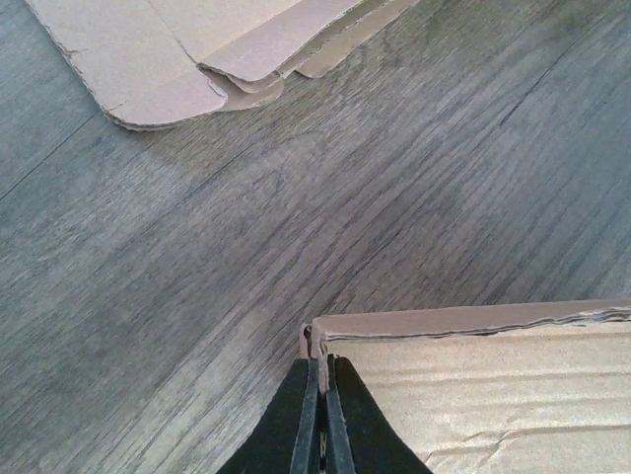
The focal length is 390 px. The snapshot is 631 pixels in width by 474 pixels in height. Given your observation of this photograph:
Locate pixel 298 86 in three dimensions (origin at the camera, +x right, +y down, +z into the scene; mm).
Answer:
(-13, -95, 238)

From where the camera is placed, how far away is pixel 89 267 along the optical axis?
0.680ft

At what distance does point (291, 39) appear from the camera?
0.669 feet

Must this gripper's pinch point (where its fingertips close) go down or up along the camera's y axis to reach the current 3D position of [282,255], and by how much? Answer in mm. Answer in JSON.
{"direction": "up", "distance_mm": 26}

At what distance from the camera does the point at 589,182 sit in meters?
0.235

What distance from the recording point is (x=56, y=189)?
21.6 cm

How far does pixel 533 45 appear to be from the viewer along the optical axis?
255 millimetres

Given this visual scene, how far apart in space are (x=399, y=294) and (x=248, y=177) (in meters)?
0.108

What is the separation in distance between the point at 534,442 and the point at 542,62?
231mm

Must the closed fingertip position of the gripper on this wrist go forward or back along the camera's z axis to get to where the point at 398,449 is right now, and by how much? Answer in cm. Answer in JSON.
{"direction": "back", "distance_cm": 4.1}

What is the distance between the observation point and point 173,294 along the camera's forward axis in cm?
20.6

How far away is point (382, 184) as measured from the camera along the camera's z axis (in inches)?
8.94

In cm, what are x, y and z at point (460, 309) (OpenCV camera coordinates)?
(7.8, 3.8, 21.3)

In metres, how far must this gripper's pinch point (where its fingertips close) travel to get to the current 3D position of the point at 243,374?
0.117

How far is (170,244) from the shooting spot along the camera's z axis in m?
0.212

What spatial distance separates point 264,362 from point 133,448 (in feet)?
0.248

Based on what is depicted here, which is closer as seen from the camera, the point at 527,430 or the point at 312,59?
the point at 527,430

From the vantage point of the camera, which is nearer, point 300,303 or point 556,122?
point 300,303

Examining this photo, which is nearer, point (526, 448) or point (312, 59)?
point (526, 448)

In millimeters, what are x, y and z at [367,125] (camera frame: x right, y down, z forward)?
(29, -70, 235)

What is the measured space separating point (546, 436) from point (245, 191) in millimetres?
207

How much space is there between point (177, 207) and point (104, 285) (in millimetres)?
57

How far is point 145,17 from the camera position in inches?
9.20

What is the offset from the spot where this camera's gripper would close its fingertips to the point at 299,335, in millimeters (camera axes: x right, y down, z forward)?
(-11, 16, 110)

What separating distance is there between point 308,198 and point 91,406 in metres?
0.155
